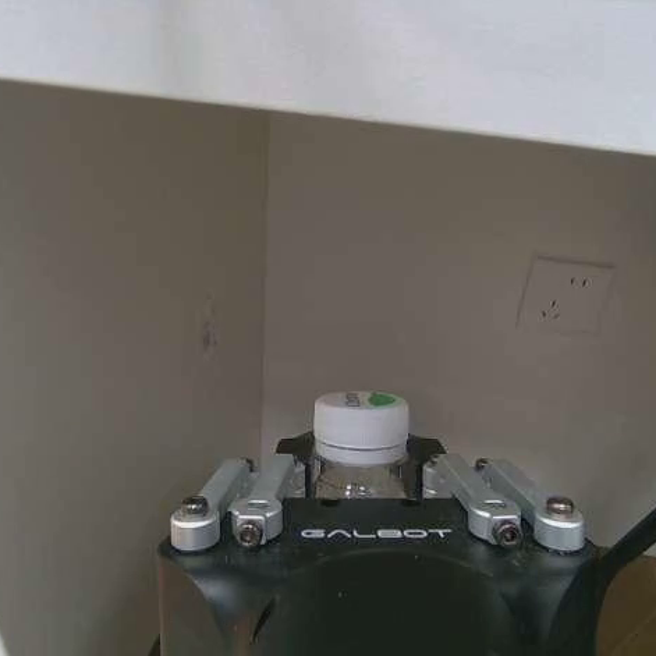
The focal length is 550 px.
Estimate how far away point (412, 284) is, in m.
0.573
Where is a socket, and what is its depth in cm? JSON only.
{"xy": [567, 295], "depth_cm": 55.6}
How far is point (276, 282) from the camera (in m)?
0.601
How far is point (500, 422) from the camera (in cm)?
63.1
